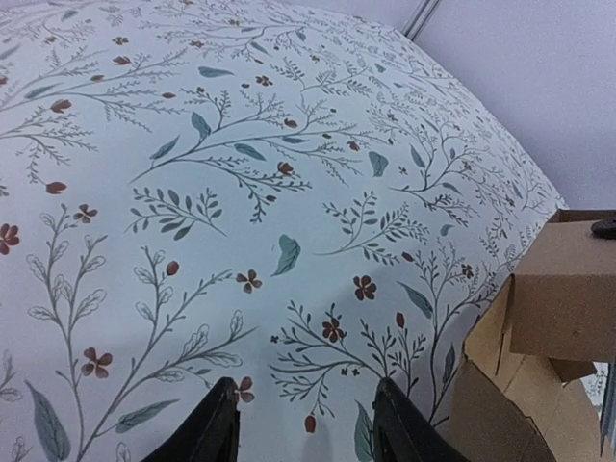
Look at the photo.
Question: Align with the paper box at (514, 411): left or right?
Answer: Relative to the end effector, the paper box at (514, 411) falls on the right.

